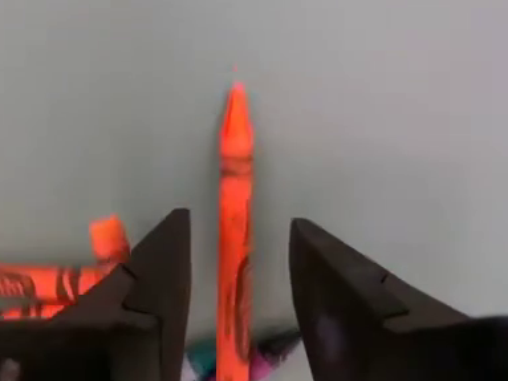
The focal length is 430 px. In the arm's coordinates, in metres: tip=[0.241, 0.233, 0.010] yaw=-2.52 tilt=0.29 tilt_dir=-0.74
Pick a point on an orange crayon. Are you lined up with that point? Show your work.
Orange crayon: at (234, 210)
Spot straight below the gripper: (240, 236)
Gap right in the picture ~ -0.002 m
Gap up in the picture ~ 0.006 m
Picture right, in the arm's axes = (cos(yaw), sin(yaw)) = (cos(-2.52), sin(-2.52)) = (-0.813, -0.582)
Picture up, in the arm's axes = (-sin(yaw), cos(yaw)) = (0.582, -0.813)
Move = gap right * picture right + gap up * picture up = -0.002 * (-0.813, -0.582) + 0.006 * (0.582, -0.813) = (0.005, -0.004) m
Goal = tip + move = (0.241, 0.233) + (0.005, -0.004) = (0.246, 0.229) m
Distance to move = sqrt(0.005**2 + (-0.004)**2) = 0.006 m
Lined up (within 0.02 m)? 0.006 < 0.02, so yes
